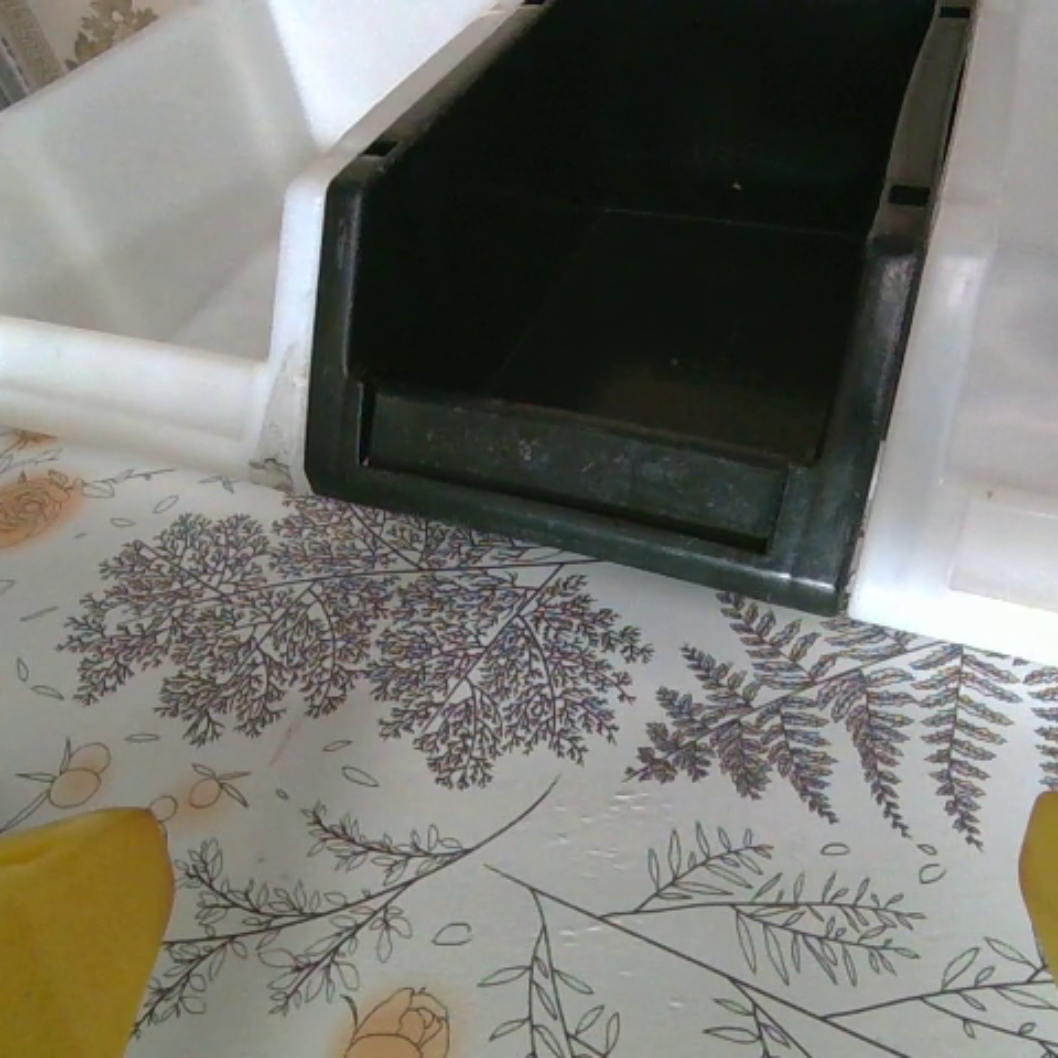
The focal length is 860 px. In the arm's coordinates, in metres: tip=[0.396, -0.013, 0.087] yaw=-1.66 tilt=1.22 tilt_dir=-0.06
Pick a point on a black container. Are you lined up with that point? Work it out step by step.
Black container: at (624, 258)
Going straight down, the gripper lands at: (634, 1019)
Error right in the image ≈ 0.009 m
Error up in the image ≈ 0.226 m
Image right, in the arm's axes = (cos(yaw), sin(yaw)) = (cos(-1.66), sin(-1.66)) = (-0.089, -0.996)
Image up, in the arm's axes = (-sin(yaw), cos(yaw)) = (0.996, -0.089)
Move = error right × image right + error up × image up = 0.009 × (-0.089, -0.996) + 0.226 × (0.996, -0.089) = (0.224, -0.029) m
Goal = tip + move = (0.396, -0.013) + (0.224, -0.029) = (0.620, -0.042) m
Length of the move = √(0.224² + (-0.029)²) = 0.226 m
Lined up (within 0.02 m)? 0.226 ≥ 0.02, so no
